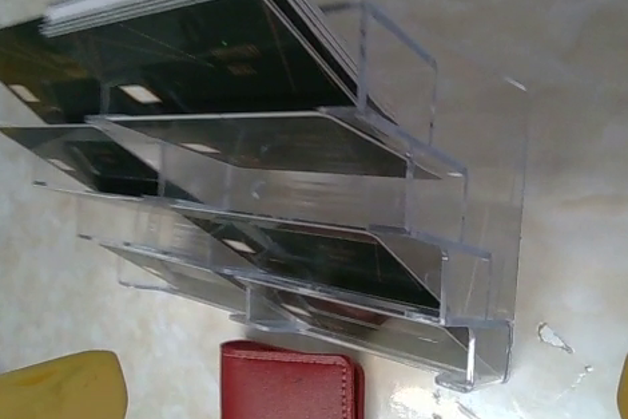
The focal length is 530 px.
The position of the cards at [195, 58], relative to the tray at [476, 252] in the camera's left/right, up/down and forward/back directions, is 79 millimeters to the left, 55 millimeters up and 61 millimeters back.
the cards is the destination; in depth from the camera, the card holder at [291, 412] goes closer
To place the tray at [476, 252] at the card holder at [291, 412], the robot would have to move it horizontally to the left in the image.
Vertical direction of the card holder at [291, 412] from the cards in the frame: down
